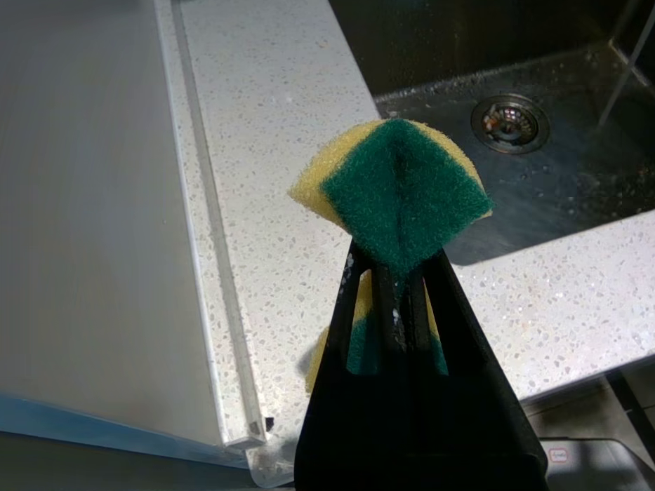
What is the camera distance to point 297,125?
419 mm

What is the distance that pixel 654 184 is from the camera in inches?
24.41

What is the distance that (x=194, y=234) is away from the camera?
1.038 feet

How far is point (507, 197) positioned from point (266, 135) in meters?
0.381

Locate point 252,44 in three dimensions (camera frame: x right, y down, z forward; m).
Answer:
(-0.076, -0.202, 0.467)

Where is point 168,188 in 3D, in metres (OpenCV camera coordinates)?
(-0.101, -0.036, 0.298)

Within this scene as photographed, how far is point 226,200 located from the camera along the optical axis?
37.9cm

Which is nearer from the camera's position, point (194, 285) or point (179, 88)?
point (194, 285)

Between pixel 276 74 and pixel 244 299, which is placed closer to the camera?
pixel 244 299

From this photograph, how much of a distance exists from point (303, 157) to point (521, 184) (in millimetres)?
386

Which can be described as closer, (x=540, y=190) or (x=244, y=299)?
(x=244, y=299)

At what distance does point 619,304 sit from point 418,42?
1.587 feet

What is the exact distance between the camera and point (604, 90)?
0.709 metres

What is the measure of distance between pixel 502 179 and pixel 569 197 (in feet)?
0.311

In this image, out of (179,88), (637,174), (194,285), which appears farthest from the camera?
(637,174)

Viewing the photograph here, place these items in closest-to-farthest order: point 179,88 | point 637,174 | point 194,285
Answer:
1. point 194,285
2. point 179,88
3. point 637,174

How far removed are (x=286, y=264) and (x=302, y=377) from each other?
0.293ft

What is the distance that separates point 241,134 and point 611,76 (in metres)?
0.644

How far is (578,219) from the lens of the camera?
609mm

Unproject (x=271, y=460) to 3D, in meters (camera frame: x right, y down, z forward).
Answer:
(-0.035, 0.133, 0.281)

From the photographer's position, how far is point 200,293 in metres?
0.293

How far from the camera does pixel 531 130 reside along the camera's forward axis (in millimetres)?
688

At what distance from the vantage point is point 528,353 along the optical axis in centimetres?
29.9
